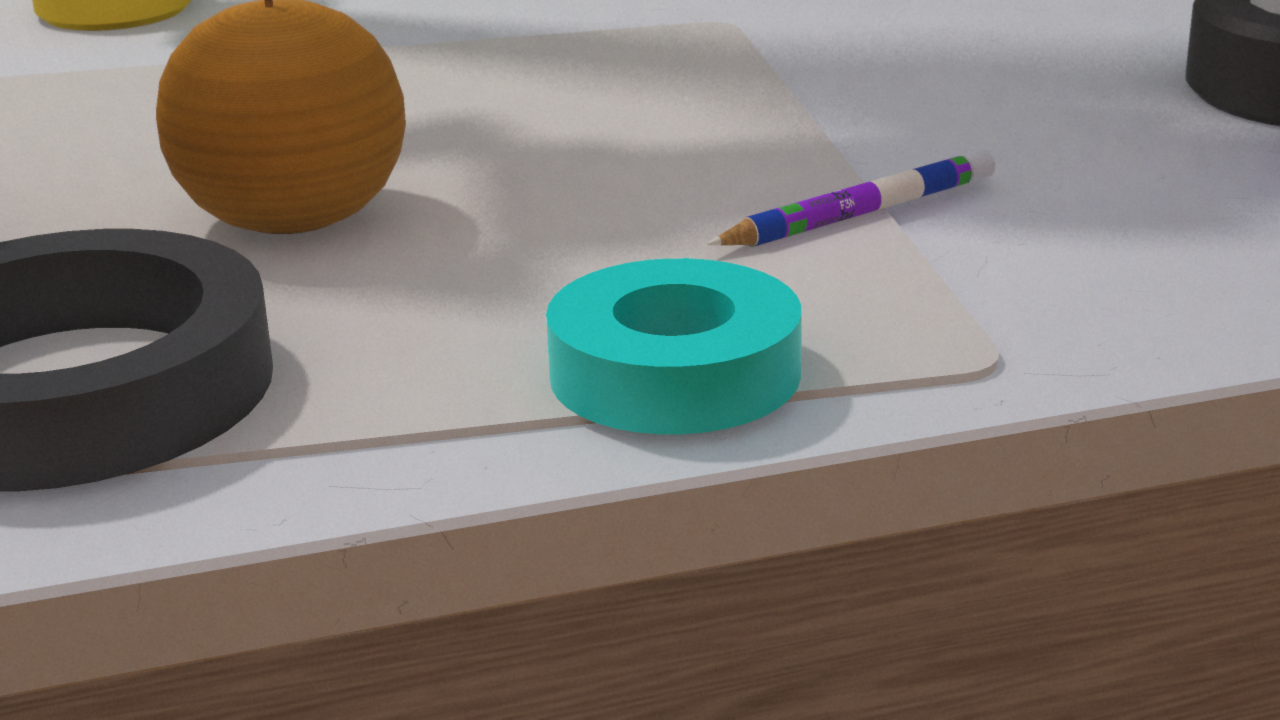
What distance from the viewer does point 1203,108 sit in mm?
683

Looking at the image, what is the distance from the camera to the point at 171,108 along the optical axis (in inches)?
22.05

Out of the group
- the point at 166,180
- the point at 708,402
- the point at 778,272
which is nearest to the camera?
the point at 708,402

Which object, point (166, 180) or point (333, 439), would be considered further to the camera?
point (166, 180)

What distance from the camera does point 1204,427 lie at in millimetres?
490

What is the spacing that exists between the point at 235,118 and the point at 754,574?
1.012m

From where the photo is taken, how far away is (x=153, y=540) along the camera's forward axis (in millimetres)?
435

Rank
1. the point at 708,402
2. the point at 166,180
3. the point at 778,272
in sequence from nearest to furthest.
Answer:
the point at 708,402, the point at 778,272, the point at 166,180

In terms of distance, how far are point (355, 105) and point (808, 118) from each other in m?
0.187

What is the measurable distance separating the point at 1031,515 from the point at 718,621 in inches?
12.02

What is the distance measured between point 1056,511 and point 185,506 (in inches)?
48.27

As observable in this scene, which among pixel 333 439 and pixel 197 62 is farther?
pixel 197 62

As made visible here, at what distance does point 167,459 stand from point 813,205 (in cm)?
21.8

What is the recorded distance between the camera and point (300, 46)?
554 millimetres

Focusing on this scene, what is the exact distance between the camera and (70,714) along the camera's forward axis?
1.366 m

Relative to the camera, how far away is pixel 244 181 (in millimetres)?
556

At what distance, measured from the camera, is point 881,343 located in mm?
511

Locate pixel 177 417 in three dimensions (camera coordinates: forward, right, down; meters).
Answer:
(0.461, -0.114, 0.014)

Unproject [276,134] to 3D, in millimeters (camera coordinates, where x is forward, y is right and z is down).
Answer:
(549, -106, -66)

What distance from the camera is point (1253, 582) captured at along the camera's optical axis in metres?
1.478

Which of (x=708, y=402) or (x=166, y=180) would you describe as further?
(x=166, y=180)

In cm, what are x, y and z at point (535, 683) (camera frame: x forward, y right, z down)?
(138.5, -7.7, 23.9)

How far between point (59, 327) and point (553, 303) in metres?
0.146
